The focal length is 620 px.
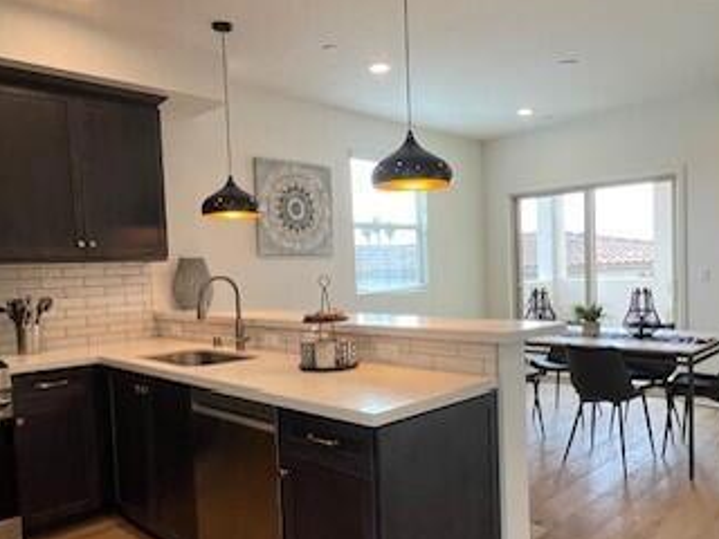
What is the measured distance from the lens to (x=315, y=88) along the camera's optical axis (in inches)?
198

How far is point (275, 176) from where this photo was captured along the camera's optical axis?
5.09 metres

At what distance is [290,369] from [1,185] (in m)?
1.92

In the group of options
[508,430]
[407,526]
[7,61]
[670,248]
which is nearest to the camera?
[407,526]

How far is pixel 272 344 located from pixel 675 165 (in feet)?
13.8

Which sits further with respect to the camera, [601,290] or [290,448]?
[601,290]

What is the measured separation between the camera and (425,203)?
21.5ft

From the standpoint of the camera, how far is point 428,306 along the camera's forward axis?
652 cm

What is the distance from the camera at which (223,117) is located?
4.76m

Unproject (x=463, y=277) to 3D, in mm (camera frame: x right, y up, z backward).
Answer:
(1206, -110, -6945)

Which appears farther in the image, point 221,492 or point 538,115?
point 538,115

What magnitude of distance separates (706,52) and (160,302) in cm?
417

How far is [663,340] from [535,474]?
127cm

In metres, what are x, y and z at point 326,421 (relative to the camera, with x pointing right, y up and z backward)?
(-0.10, -0.49, -1.95)

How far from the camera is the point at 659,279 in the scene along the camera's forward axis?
6.02 metres

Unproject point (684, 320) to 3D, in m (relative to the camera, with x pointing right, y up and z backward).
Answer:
(2.97, -0.47, -5.44)

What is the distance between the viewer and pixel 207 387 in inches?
97.9

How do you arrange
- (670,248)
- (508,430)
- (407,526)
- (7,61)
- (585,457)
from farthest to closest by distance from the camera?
(670,248) → (585,457) → (7,61) → (508,430) → (407,526)

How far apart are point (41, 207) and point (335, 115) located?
2.83 m

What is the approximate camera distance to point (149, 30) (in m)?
3.73

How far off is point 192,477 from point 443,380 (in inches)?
47.6

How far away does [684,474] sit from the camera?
350 centimetres
